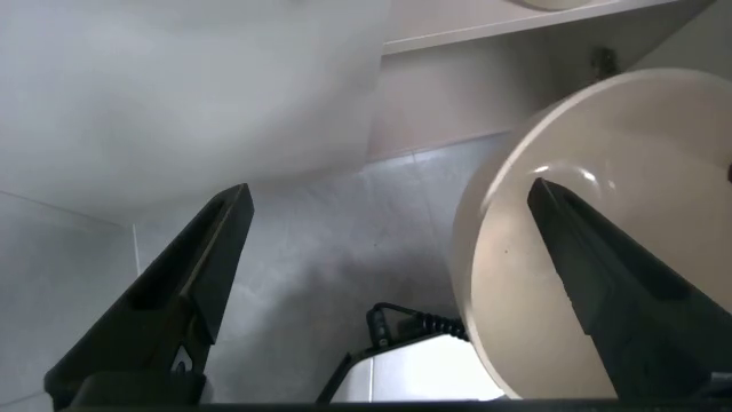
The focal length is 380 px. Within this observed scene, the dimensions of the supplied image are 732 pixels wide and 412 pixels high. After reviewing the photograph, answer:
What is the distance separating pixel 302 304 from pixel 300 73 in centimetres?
45.6

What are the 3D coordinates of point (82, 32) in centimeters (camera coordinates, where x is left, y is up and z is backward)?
(18.4, 11.4, -23.8)

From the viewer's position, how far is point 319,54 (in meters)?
0.32

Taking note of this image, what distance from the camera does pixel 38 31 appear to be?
22.9cm

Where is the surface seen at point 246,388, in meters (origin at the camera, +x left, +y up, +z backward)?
(0.214, -0.320, -0.657)

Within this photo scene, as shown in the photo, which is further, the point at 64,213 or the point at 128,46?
the point at 64,213

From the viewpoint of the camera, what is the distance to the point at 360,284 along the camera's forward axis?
2.286 feet

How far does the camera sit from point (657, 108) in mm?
157

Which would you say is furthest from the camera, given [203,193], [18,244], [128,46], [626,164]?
[203,193]

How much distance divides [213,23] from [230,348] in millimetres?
570

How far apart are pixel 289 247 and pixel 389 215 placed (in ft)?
0.65

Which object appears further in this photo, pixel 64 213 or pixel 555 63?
pixel 555 63

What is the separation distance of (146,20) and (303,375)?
606 mm

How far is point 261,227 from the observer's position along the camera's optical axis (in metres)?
0.68

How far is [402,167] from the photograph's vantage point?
2.413 ft

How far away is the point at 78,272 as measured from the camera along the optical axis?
500mm

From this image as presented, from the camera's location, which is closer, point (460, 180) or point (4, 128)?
point (4, 128)

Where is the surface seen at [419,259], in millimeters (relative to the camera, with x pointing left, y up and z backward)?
(-101, -96, -715)

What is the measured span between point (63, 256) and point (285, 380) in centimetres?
39.8

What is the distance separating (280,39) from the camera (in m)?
0.29

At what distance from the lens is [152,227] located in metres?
0.65

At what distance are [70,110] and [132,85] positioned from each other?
2.41 inches

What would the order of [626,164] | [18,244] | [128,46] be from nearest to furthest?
[626,164], [128,46], [18,244]
